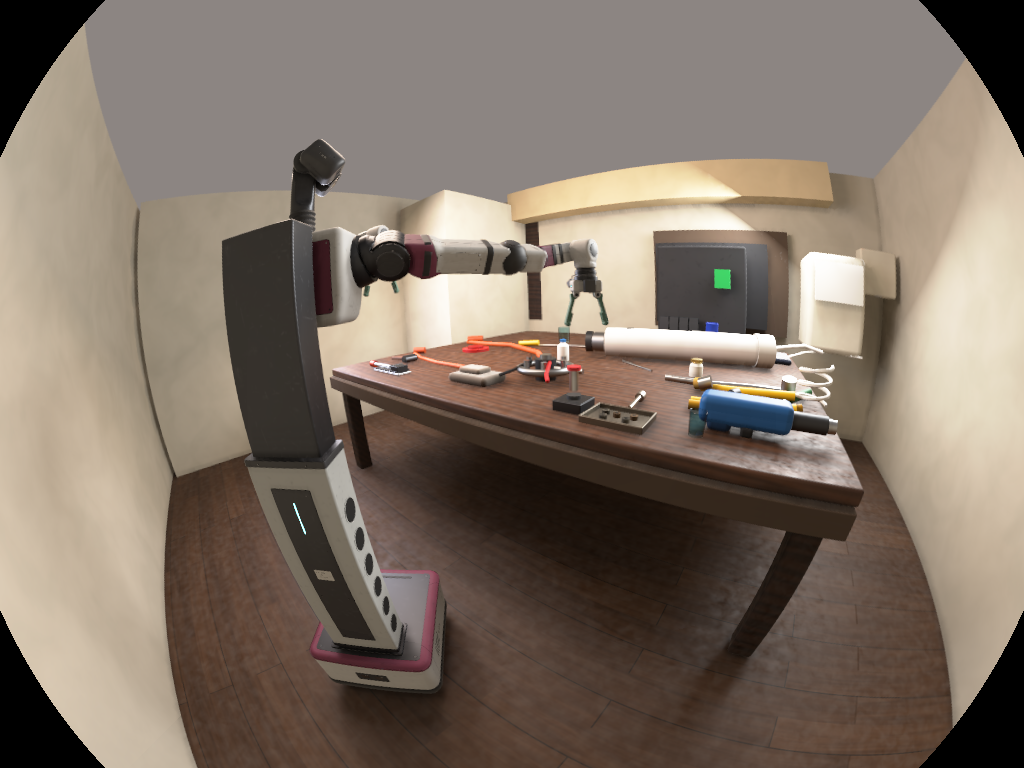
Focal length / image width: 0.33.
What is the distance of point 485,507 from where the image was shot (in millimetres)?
1825

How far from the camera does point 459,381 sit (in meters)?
1.55

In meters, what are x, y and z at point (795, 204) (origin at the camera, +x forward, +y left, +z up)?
(1.884, -2.450, 1.551)

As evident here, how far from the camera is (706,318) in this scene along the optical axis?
226.6 cm

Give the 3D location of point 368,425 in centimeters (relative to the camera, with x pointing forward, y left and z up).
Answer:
(313.9, 143.0, -41.3)

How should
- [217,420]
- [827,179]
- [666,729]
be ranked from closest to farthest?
[666,729], [827,179], [217,420]

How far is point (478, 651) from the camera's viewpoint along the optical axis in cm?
91.9

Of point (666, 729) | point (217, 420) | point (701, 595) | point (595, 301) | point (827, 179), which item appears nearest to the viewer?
point (666, 729)

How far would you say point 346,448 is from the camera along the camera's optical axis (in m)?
2.61

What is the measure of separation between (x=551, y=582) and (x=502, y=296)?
10.002 ft

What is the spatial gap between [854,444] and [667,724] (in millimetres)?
2973

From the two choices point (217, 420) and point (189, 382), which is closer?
point (189, 382)

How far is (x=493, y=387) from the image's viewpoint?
4.820 ft

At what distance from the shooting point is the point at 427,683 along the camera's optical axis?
2.235ft

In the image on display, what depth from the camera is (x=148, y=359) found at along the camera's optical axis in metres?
1.60

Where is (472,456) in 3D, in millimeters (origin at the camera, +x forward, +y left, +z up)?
(2463, 294, -540)

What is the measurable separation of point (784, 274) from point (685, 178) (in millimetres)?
1205

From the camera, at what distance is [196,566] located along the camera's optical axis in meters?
1.04

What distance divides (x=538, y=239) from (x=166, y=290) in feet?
12.80

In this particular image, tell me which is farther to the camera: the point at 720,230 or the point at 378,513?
the point at 720,230

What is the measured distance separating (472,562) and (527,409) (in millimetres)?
797

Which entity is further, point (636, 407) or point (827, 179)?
point (827, 179)

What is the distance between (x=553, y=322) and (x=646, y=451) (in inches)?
126.05
